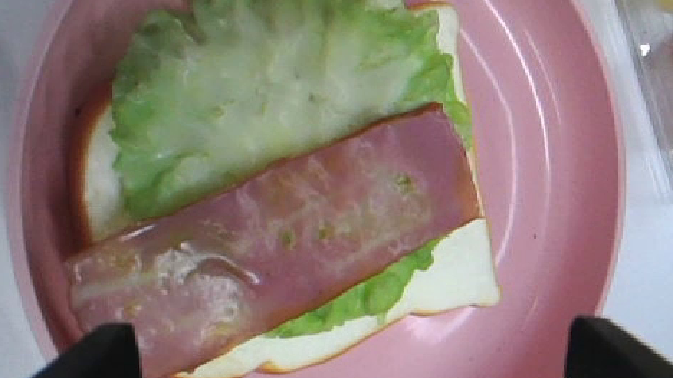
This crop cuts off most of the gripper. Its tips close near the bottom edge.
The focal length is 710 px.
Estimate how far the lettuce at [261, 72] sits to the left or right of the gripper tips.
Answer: 0.025 metres to the left.
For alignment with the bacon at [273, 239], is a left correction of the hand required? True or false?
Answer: True.
